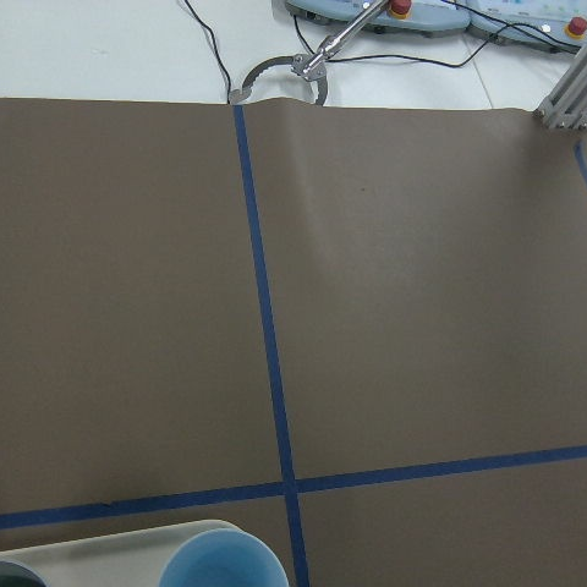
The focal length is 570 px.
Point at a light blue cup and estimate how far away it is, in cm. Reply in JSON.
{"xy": [225, 557], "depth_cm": 36.8}
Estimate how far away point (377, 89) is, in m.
0.824
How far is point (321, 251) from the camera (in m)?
0.543
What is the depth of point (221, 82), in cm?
77.2
